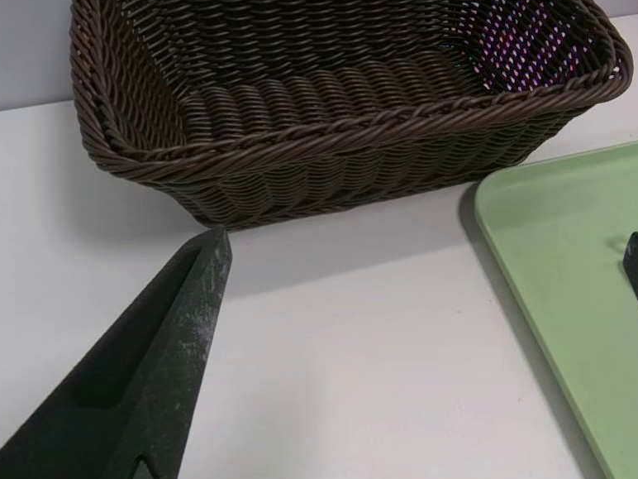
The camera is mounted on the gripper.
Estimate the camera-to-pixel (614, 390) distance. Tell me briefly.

The depth is 11 inches.

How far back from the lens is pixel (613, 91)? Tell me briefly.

It's about 11 inches away.

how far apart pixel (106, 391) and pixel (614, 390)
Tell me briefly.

Around 11 inches, point to point.

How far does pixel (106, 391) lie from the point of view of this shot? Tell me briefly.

Roughly 3 inches.

